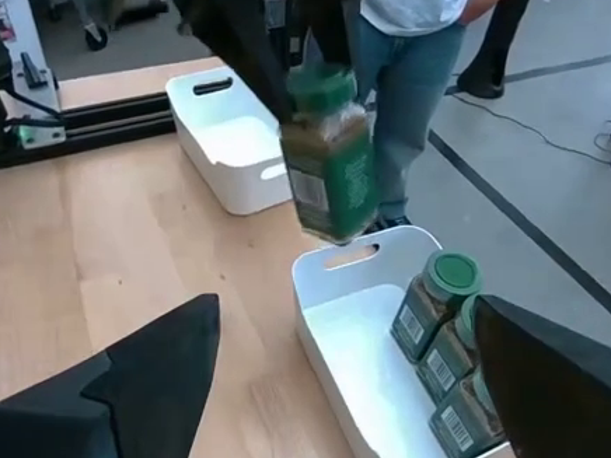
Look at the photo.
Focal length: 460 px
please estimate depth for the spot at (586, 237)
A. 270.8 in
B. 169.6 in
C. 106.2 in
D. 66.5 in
D. 66.5 in
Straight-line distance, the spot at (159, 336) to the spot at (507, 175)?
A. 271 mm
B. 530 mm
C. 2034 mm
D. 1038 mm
C. 2034 mm
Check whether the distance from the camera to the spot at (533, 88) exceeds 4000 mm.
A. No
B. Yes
A. No
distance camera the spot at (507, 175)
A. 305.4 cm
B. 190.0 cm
B. 190.0 cm
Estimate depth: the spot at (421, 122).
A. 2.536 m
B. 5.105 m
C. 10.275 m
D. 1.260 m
D. 1.260 m
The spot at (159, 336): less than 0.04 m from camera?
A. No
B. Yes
A. No
